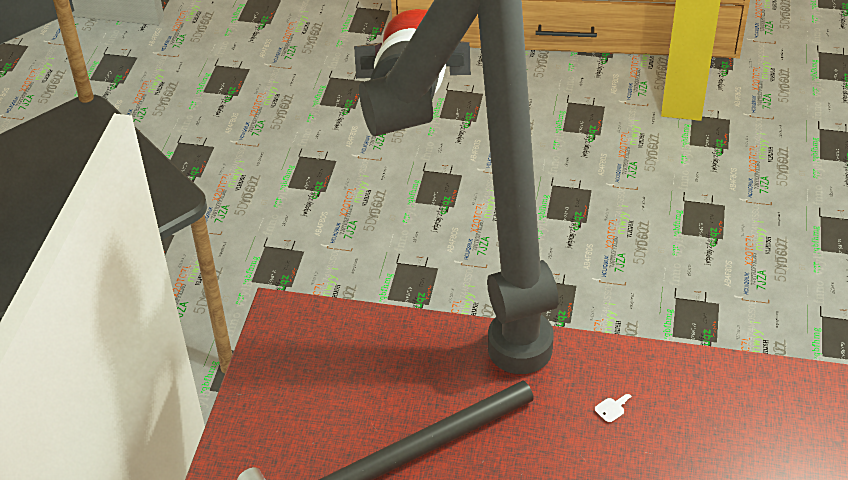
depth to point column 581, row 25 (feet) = 10.8
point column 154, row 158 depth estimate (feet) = 8.0
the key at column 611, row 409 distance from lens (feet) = 4.8
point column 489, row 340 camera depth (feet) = 4.9
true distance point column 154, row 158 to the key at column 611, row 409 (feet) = 4.1
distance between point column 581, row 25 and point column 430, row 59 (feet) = 6.8
